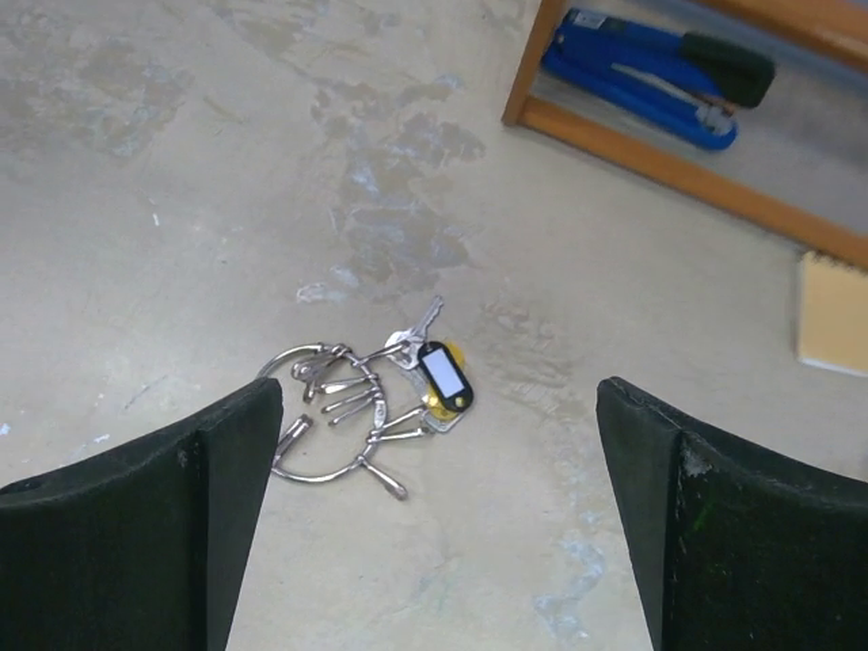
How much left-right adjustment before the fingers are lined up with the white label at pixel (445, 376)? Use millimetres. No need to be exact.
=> 3 mm right
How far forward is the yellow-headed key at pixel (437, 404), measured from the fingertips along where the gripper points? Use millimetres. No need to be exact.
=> About 92 mm
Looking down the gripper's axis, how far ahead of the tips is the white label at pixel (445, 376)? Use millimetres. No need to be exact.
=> About 108 mm
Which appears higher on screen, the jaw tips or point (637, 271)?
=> Point (637, 271)
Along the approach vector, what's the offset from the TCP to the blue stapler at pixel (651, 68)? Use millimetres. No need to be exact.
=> About 289 mm
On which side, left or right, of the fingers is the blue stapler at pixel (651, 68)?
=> Right
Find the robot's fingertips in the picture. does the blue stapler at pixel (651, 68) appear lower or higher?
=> Higher
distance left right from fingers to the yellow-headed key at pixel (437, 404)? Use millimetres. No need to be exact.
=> 2 mm left
